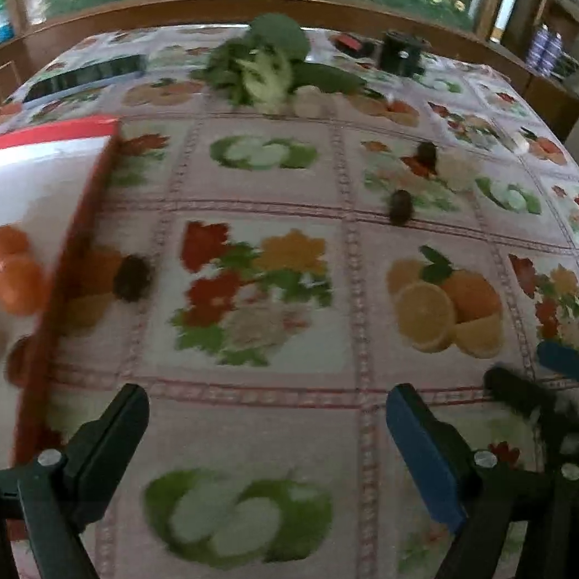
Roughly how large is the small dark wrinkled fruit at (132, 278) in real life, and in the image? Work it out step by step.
Real span ~ 2.6 cm
Edges: (123, 300), (142, 257)
Apparent span = sqrt((142 - 123)**2 + (300 - 257)**2) = 47 px
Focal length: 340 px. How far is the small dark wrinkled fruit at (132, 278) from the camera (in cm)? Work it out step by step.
Depth = focal length * real span / apparent span = 340 * 2.6 / 47 = 18.8 cm
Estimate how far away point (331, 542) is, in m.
0.121
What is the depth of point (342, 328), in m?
0.177
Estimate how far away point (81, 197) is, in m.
0.176
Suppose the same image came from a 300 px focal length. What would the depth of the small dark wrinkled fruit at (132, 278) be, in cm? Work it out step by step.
Depth = focal length * real span / apparent span = 300 * 2.6 / 47 = 16.6 cm
